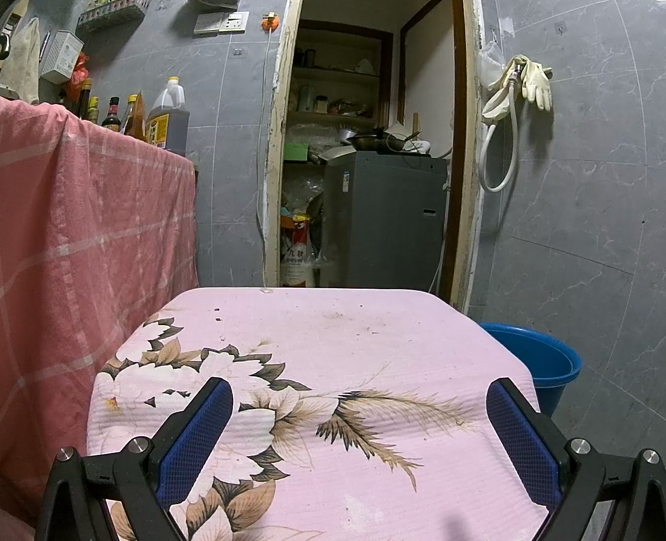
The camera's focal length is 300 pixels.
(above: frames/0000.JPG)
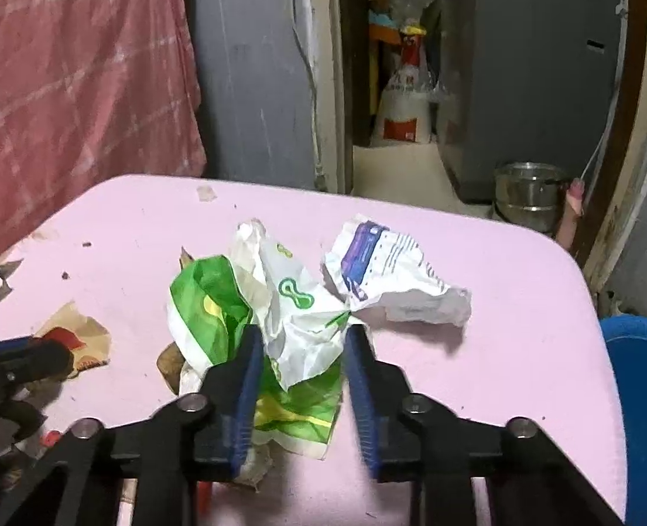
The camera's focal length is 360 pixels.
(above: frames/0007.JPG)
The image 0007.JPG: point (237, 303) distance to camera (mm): 134
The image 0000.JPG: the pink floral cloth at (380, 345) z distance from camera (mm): 323
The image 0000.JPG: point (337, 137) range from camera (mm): 2053
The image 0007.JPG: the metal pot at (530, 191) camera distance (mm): 810
